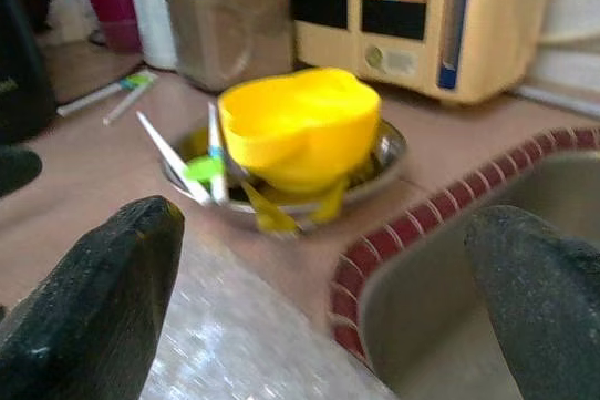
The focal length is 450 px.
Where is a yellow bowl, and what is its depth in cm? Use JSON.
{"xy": [314, 110], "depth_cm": 33.7}
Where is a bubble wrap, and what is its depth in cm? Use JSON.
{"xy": [248, 387], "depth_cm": 13.7}
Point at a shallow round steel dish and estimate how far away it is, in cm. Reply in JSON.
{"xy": [389, 151], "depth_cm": 28.9}
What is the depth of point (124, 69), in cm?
57.9
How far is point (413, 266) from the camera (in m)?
0.27
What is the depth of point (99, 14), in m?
0.63
